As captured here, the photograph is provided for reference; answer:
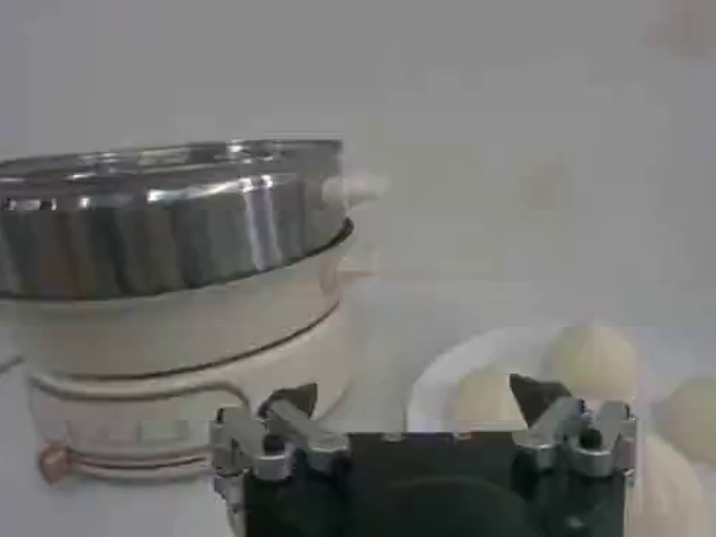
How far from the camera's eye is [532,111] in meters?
0.65

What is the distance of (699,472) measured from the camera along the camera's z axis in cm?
32.8

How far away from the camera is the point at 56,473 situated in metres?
0.37

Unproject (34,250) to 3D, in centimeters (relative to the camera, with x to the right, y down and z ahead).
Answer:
(-19.1, -1.1, 30.0)

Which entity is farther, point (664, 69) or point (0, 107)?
point (0, 107)

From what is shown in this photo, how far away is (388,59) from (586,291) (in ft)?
1.41

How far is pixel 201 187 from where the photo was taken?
303 mm

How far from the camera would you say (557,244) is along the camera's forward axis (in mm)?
694

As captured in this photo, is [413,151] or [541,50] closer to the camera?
[541,50]

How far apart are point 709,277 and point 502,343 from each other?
1.316ft

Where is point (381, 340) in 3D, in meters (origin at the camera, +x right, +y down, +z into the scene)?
(0.028, 0.085, 0.571)

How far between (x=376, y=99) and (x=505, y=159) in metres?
0.20

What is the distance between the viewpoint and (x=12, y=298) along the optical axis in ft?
1.04

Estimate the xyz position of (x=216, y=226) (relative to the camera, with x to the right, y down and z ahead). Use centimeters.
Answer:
(-8.8, -2.6, 31.2)

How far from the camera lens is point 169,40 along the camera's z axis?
754 mm

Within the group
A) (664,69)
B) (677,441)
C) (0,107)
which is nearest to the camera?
(677,441)

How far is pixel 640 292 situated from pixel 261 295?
0.55 meters

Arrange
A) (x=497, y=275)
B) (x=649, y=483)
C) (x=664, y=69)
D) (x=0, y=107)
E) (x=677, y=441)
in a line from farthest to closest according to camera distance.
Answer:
(x=0, y=107) > (x=497, y=275) > (x=664, y=69) > (x=677, y=441) > (x=649, y=483)

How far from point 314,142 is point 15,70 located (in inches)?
25.31

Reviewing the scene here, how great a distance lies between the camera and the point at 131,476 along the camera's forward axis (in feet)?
1.20

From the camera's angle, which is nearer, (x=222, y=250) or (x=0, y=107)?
(x=222, y=250)

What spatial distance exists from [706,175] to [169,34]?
2.612ft

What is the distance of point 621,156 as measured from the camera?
63.3cm
